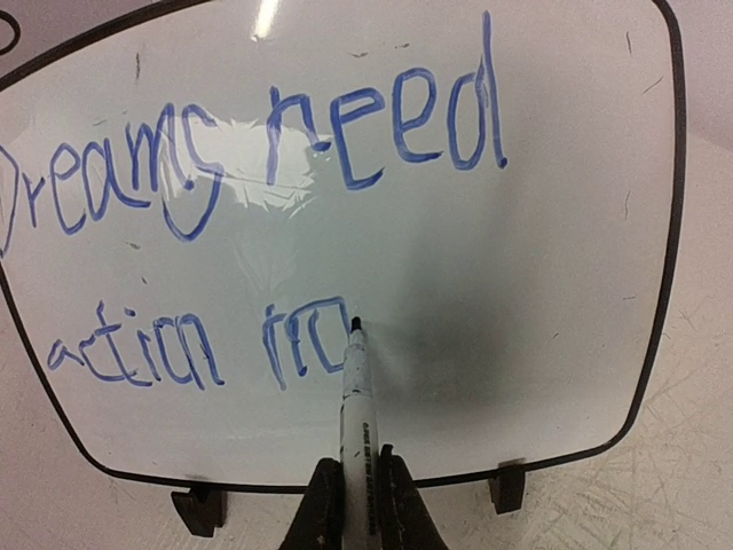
what depth is the white marker near column 357, row 391 at
I need it in centimeters. Tell me briefly.
About 10.9cm.
How much distance separates the camera from pixel column 173, row 213 in centimeters? Answer in a sentence.
It's roughly 12.2cm from the lens.
Along the viewing direction, how far away is pixel column 64, row 196 in centimeters? Tell me briefly.
Somewhere near 11.9cm.
Which object lies further away from the lens, pixel column 378, row 29 or pixel column 543, row 296? Answer in a sentence.
That would be pixel column 543, row 296.
Is pixel column 657, row 272 more than 20cm from where the picture was taken?
no
Compute the depth of pixel column 645, row 132 in camera coordinates. I need it in centimeters. Answer in a sentence.
The camera is 10.7cm from pixel column 645, row 132.
Compute the depth of pixel column 157, row 180 in camera coordinates. I need it in centimeters. Answer in a sentence.
It's about 11.7cm away.
